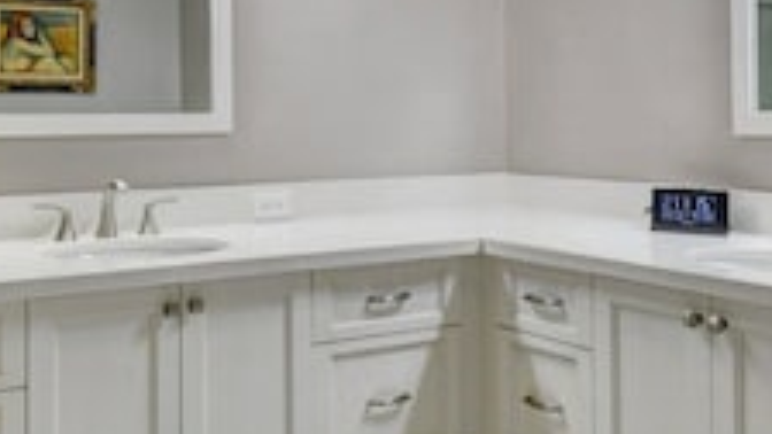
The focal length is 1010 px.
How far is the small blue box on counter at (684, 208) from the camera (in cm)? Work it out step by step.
Opposite edges: (648, 208), (730, 212)
True size ≈ 19.1 cm
Apparent size = √((730 − 648)² + (212 − 208)²) = 82 px
Depth = focal length × true size ÷ apparent size = 1010 × 19.1 ÷ 82 = 235.3 cm
